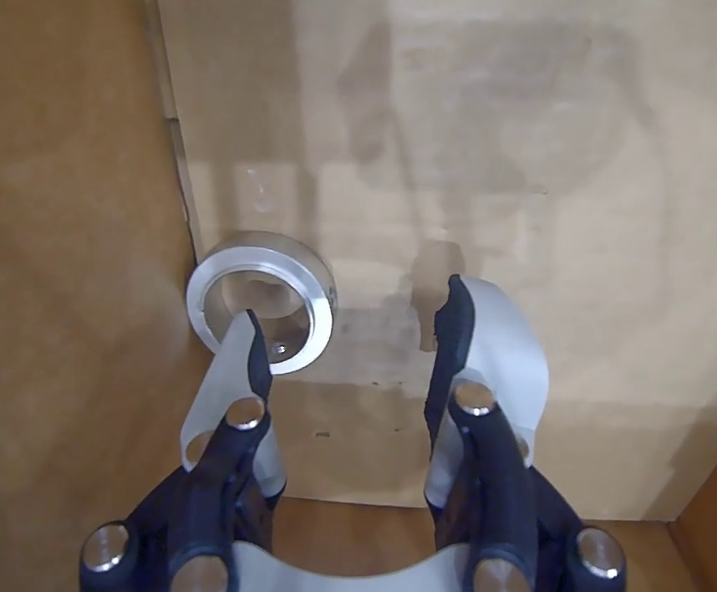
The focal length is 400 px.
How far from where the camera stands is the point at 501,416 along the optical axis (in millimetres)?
82

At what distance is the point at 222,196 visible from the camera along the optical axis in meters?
0.126

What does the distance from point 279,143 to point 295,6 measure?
0.111ft

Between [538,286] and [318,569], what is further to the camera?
[318,569]

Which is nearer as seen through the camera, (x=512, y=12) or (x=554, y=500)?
(x=554, y=500)

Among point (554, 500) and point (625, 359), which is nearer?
point (554, 500)

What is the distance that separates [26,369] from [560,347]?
0.152 metres

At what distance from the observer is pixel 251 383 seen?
0.096m

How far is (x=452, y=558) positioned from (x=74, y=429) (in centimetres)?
8.4

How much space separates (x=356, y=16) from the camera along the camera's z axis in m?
0.101

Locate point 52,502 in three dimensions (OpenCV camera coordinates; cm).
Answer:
(-6.5, 4.4, 8.0)

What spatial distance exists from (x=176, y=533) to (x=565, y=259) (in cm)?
12.5

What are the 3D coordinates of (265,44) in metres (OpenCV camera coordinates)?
(-0.025, -0.065, 0.105)

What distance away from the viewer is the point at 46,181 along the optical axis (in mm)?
77

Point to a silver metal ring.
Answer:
(290, 282)

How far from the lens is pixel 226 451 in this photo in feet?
0.257

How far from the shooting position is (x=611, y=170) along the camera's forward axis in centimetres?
11.2

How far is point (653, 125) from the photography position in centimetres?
10.6
